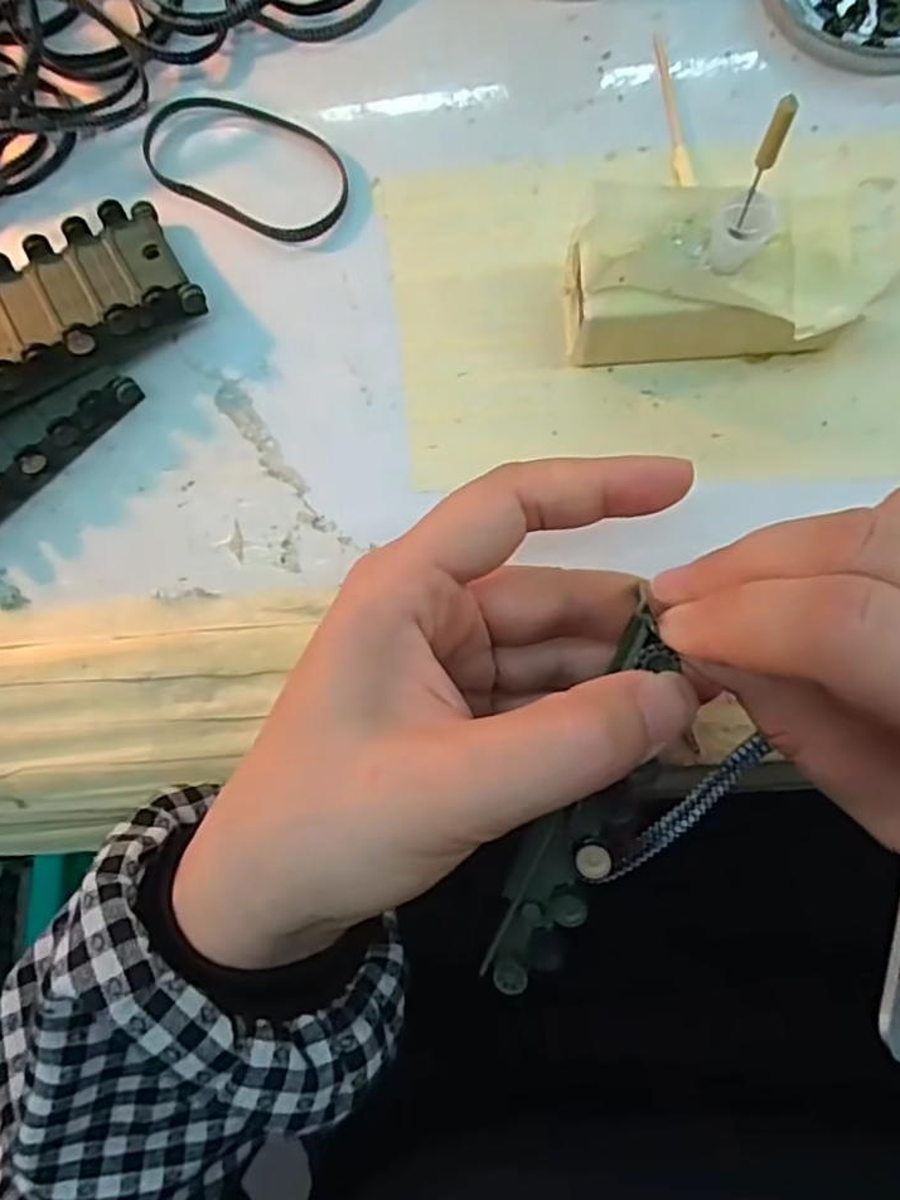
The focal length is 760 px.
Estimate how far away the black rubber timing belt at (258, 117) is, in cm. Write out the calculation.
Opposite edges: (151, 117), (346, 209)
Physical size ≈ 7.2 cm
Size in pixels = sqrt((346 - 151)^2 + (209 - 117)^2) = 216 px
Depth = focal length * physical size / size in pixels = 760 * 7.2 / 216 = 25.3 cm
